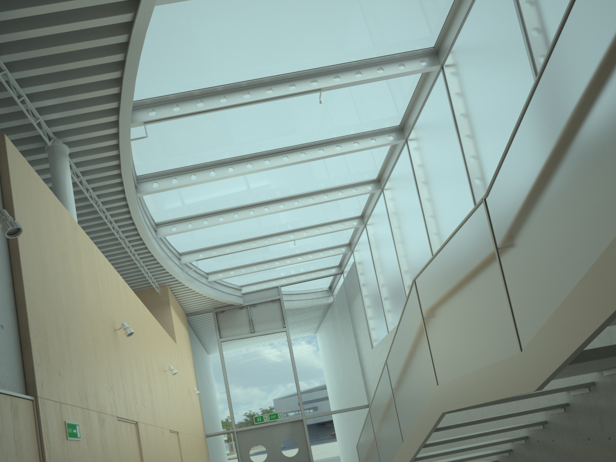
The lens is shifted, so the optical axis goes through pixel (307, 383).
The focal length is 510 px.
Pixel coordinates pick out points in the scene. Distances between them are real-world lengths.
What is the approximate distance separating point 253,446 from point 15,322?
10934 millimetres

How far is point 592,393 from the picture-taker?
489 centimetres

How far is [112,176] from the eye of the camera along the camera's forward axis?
274 inches

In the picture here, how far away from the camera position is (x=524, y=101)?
17.0 ft

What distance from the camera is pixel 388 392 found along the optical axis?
630cm

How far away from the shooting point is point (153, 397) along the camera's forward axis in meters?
7.86

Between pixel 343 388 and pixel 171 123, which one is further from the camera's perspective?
pixel 343 388

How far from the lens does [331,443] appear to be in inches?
572

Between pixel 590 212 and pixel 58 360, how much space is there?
3868mm

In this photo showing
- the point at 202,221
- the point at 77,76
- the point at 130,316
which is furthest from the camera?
the point at 202,221

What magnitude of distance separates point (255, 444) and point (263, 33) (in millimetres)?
10375

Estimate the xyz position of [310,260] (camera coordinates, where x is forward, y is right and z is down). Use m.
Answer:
(13.42, 0.07, -3.25)

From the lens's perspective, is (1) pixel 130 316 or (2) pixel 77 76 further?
(1) pixel 130 316

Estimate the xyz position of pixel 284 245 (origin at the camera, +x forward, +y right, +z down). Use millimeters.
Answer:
(12465, -580, -3387)

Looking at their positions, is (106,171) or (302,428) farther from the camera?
(302,428)

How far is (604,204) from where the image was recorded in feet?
7.23

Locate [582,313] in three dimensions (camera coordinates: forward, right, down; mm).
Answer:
(2444, 1313, -339)

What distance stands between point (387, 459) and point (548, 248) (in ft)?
15.3

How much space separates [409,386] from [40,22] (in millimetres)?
4719

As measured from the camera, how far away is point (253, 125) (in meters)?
7.38

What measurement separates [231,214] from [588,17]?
27.4 feet

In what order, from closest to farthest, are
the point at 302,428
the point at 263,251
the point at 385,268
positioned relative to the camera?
1. the point at 385,268
2. the point at 263,251
3. the point at 302,428

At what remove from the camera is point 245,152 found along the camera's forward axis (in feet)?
26.3
